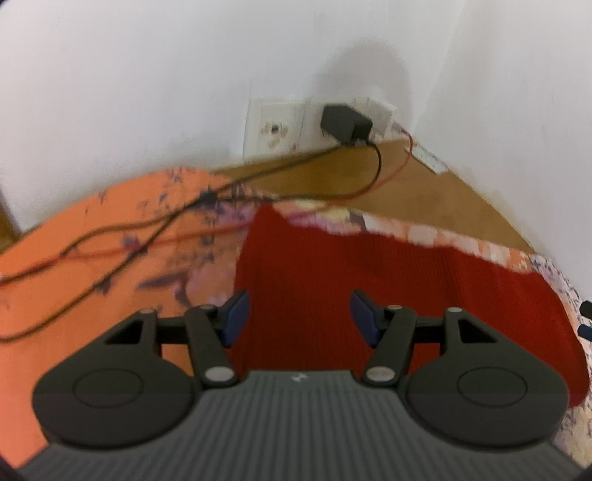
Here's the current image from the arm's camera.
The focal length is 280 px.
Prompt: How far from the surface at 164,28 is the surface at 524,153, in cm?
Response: 59.4 cm

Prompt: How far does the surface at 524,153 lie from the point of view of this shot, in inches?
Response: 15.1 in

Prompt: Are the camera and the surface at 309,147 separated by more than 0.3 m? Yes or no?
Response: Yes

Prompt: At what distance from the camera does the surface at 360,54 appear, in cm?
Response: 34.7 cm

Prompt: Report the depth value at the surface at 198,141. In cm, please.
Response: 31.3 cm

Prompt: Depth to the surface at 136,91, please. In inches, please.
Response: 8.7 in

